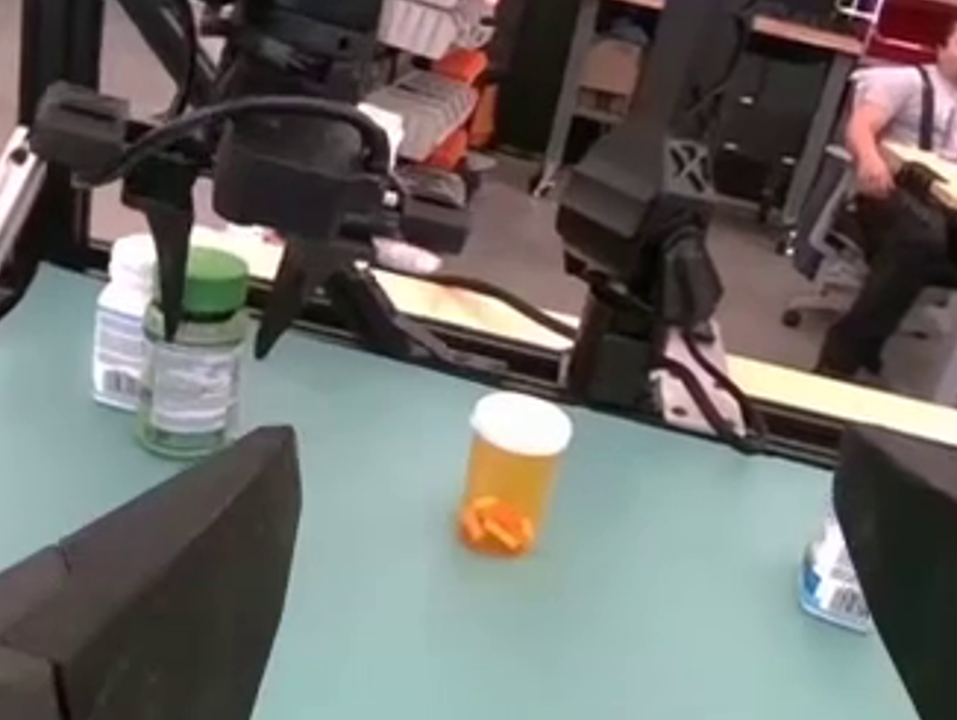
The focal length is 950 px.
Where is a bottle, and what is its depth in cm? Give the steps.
Location: (192, 368)
Opposite edges: (151, 349), (242, 356)
Size in pixels = √((242 - 151)² + (356 - 349)²) = 91 px
True size ≈ 4.1 cm
Distance = focal length · true size / size in pixels = 950 · 4.1 / 91 = 42.8 cm
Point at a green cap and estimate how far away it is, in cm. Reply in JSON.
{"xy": [218, 268], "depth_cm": 44.7}
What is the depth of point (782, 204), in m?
3.852
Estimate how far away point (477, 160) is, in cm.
374.6
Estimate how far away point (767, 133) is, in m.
3.767
